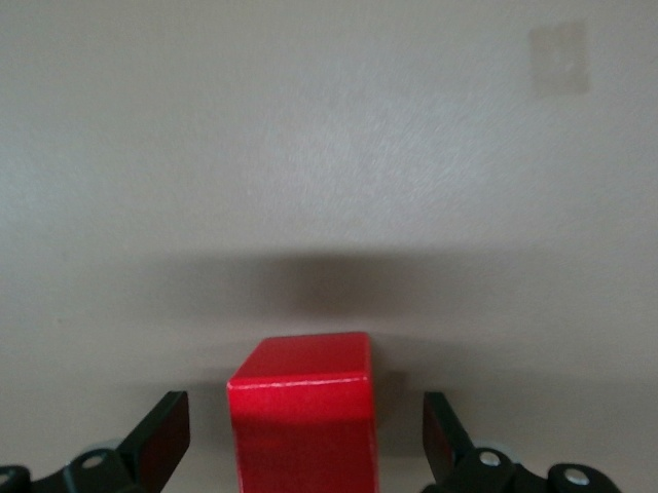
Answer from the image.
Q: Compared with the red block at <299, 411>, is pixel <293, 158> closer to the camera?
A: No.
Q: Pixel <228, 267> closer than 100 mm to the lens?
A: No.
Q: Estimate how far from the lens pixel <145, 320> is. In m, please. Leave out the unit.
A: 0.181
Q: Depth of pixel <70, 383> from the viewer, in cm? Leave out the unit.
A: 18.7
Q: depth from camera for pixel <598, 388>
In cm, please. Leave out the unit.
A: 17.0
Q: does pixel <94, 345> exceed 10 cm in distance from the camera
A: Yes.
